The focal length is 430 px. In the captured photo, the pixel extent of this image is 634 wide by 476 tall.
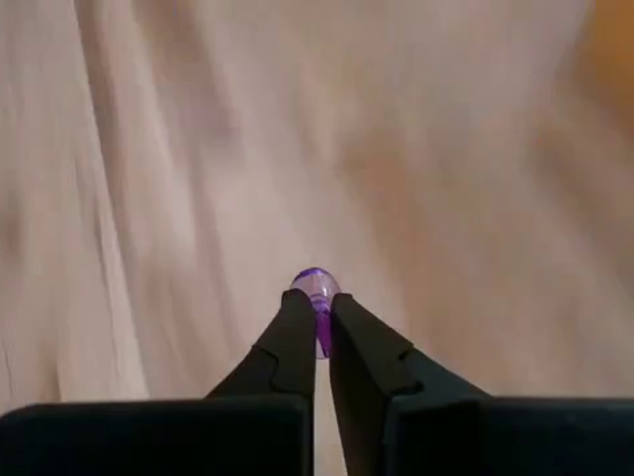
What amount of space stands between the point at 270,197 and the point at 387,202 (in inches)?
2.62

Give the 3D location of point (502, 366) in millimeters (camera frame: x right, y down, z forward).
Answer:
(84, 58, 199)

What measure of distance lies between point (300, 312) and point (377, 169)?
0.562 feet

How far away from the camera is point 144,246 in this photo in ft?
0.793

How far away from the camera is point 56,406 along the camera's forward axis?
3.3cm

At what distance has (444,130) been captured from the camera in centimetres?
25.4

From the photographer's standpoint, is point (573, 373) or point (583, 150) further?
point (583, 150)

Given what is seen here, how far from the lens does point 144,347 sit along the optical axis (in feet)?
0.713

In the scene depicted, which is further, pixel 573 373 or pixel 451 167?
pixel 451 167

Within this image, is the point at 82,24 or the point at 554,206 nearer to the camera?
the point at 554,206

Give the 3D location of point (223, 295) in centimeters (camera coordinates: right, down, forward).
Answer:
(-5.0, 3.1, 22.5)

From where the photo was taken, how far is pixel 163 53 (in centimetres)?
30.6

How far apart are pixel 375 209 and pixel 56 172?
20.9cm

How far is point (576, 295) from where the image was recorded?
8.25 inches

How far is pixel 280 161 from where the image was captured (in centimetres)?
25.7

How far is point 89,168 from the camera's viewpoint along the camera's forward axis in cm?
26.9

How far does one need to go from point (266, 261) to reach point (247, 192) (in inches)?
1.79

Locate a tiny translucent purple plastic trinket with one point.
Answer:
(316, 286)
